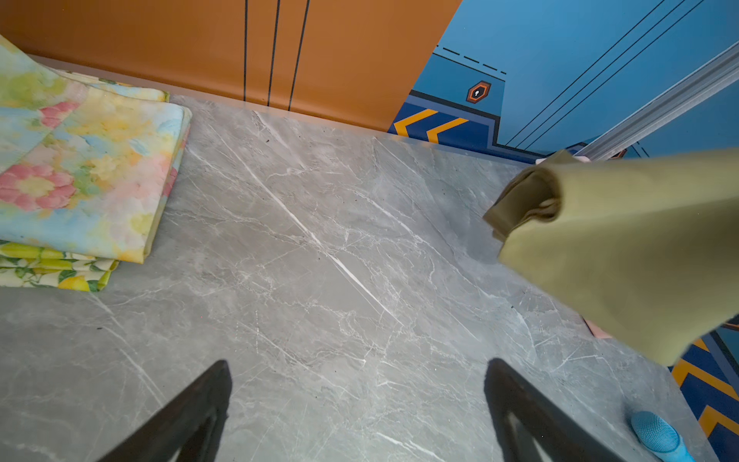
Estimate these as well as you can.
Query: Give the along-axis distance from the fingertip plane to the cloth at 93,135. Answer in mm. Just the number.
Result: 207
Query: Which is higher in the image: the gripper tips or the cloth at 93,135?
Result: The cloth at 93,135.
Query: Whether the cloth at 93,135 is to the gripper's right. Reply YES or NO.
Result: NO.
